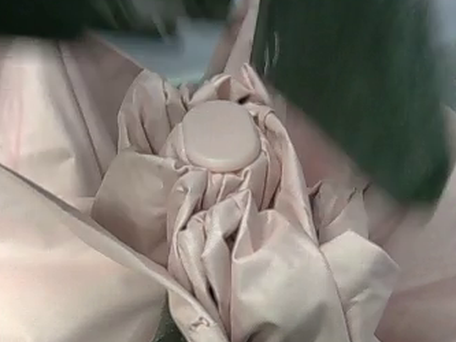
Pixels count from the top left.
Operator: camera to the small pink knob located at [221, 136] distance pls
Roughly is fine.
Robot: 4 inches
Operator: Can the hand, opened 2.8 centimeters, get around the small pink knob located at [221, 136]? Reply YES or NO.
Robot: YES
